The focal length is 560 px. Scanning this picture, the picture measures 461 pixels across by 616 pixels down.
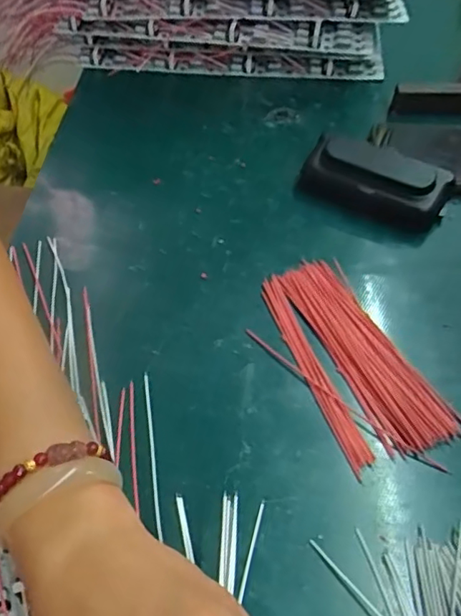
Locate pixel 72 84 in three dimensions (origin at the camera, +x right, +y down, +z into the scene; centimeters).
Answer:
(-39.1, -54.3, 140.9)

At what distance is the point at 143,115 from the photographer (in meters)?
0.53

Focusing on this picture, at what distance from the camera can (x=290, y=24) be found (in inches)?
21.70

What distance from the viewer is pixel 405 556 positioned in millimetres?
278

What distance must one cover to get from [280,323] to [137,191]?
0.559 feet

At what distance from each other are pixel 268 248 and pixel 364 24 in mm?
267

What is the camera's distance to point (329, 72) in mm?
564

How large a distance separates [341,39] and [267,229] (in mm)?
232

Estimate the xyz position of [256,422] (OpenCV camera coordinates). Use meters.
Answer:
(0.015, 0.067, 0.323)

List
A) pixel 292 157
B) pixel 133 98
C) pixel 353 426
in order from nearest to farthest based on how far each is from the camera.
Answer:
pixel 353 426, pixel 292 157, pixel 133 98

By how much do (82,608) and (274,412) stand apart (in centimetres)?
16.5

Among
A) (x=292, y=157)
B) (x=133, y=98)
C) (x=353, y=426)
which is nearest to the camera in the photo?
(x=353, y=426)

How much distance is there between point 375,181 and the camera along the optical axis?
1.416 ft

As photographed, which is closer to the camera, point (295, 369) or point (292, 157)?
point (295, 369)

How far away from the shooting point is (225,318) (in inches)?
14.68

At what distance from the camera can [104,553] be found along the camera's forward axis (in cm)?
21.3

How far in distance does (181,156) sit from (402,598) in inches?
14.41

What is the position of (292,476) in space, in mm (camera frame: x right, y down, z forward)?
(34, 93, 304)

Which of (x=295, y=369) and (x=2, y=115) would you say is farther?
(x=2, y=115)

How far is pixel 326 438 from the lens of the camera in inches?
12.63

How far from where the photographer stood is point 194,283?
0.39 meters

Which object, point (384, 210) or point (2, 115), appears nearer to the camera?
point (384, 210)

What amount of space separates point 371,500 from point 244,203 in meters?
0.25
